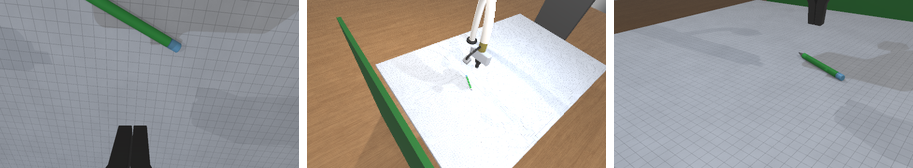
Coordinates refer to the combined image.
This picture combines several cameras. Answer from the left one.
The gap between the jaw tips and the pen near [137, 24] is about 4.1 inches.
